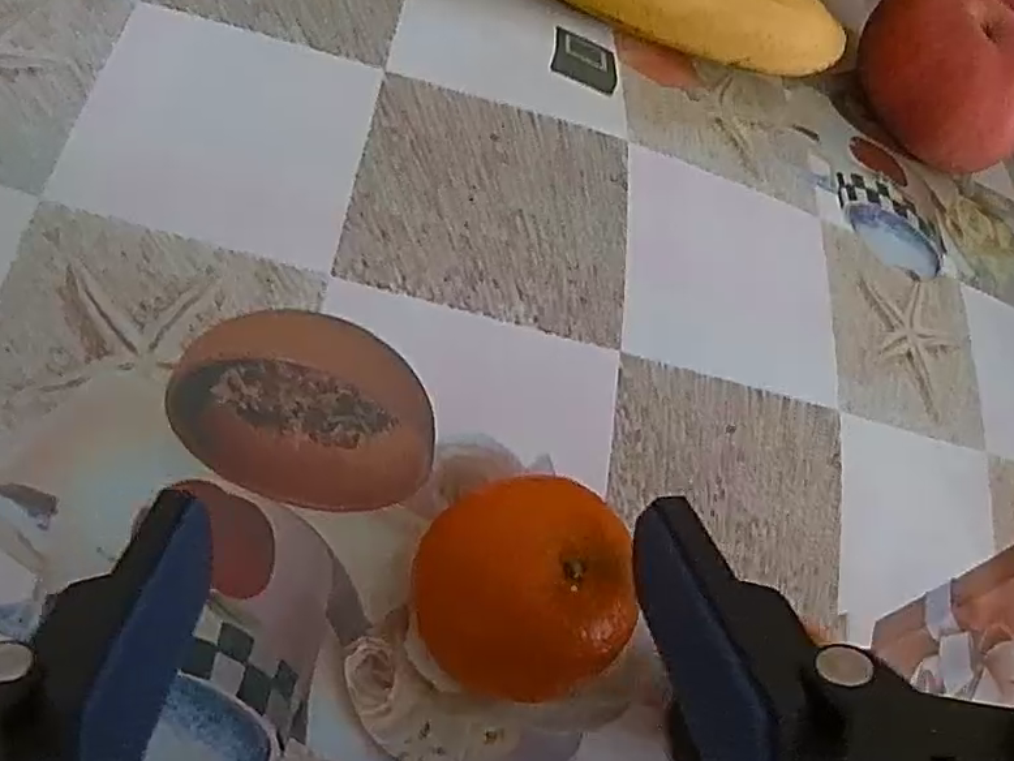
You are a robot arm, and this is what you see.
Input: Compared with the brown round fruit @ (296,407), does the orange @ (520,583) have more room between it and the photo's top edge?
Output: yes
Input: If you subtract the horizontal image position of the orange @ (520,583) from that of the brown round fruit @ (296,407), measured from the left edge, is the result positive?
Output: no
Input: If a scanner read the photo column by column starting from the left, which would it reach first: the brown round fruit @ (296,407) or the orange @ (520,583)?
Output: the brown round fruit
